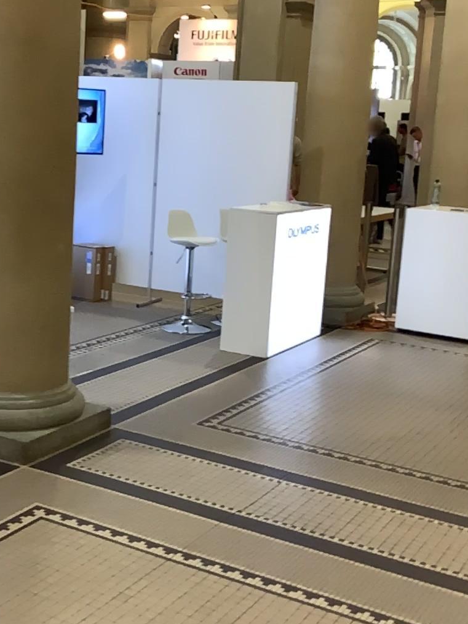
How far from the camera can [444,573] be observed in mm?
3677

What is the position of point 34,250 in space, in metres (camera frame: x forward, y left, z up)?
(4.50, 0.93, 0.28)

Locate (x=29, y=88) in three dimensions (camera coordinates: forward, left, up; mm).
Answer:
(4346, 919, 1003)

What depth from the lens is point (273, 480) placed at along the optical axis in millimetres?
4455

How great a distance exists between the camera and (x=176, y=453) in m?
4.71

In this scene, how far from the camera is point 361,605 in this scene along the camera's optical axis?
11.1 ft

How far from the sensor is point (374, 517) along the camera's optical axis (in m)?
4.14

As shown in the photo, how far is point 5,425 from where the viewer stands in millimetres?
4509

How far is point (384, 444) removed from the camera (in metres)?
5.06

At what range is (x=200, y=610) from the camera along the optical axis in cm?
325

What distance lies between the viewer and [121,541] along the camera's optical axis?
3718mm

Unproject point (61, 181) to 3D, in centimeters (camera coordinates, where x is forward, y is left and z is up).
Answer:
(451, 80, 61)
